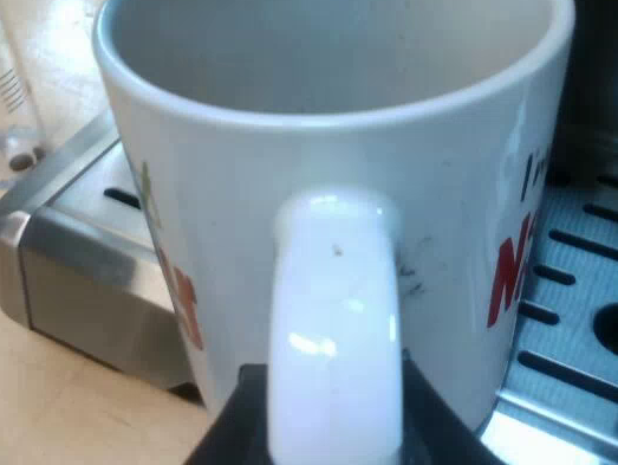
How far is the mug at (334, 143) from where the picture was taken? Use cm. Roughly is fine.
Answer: 11 centimetres
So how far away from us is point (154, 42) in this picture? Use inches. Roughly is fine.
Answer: 6 inches
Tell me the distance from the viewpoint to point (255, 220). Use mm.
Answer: 118 millimetres
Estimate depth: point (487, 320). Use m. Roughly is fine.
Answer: 0.15 metres
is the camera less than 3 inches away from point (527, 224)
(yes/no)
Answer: no
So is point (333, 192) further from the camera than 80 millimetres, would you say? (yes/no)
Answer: yes
